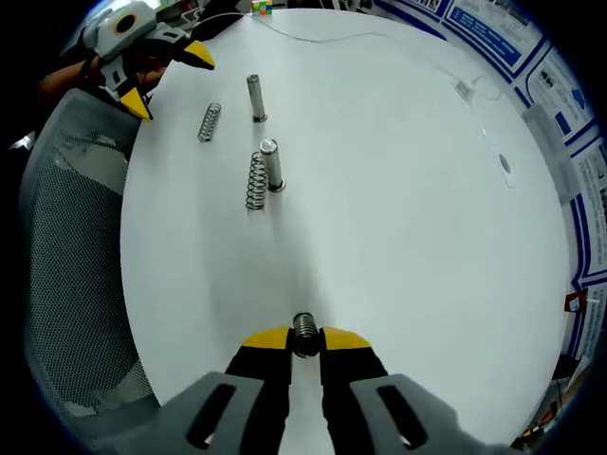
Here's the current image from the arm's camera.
i need the depth for point (371, 132)
Use centimetres. Return JSON.

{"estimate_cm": 19.2}

Checking: how far is point (397, 172) from my camera right now? Use centimetres. Return JSON.

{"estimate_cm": 18.2}

Distance, point (303, 109) to point (265, 137)? Use centimetres. Return JSON.

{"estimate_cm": 5.8}

How far into the scene is point (227, 364), counting from the camera? Use centimetres. Return JSON.

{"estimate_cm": 13.5}

Estimate the camera's range to point (353, 344). Use centimetres. Return JSON.

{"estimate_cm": 7.9}

Okay, point (303, 109) versus point (299, 374): which one's closer to the camera? Return JSON.

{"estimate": "point (299, 374)"}

